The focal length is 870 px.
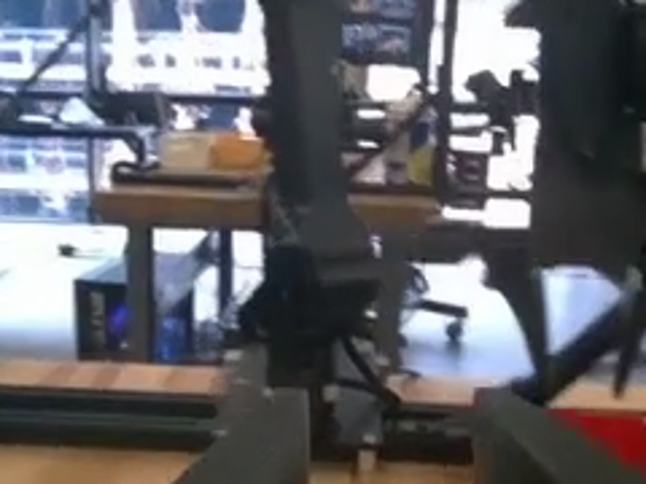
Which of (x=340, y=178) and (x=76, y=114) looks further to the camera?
(x=76, y=114)

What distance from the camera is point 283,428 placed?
0.298ft

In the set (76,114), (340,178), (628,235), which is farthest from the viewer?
(76,114)

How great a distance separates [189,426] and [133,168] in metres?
1.603

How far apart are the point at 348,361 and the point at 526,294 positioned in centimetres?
22.5

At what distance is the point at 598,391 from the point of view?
78.0 centimetres

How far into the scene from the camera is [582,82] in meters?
0.434

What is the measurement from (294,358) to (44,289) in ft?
11.810

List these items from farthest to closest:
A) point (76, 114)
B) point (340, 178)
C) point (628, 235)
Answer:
point (76, 114)
point (340, 178)
point (628, 235)

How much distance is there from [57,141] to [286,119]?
12.543 feet

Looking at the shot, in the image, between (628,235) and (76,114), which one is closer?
(628,235)

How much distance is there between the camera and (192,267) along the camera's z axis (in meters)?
2.915

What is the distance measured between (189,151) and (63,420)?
5.393 ft

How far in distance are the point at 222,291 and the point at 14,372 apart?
234.4cm

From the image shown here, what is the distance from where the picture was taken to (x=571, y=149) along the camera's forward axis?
0.432 m

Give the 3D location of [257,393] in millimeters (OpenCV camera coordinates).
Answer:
(-53, 121, 689)

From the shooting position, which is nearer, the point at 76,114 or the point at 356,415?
the point at 356,415

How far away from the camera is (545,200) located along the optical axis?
432 mm

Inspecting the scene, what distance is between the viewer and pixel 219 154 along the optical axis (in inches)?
88.24

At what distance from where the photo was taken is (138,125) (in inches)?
164.28

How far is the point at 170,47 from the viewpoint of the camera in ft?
13.850

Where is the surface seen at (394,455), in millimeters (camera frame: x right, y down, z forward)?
(53, 161, 650)

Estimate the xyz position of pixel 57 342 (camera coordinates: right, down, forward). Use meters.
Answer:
(-1.006, 0.384, 3.287)
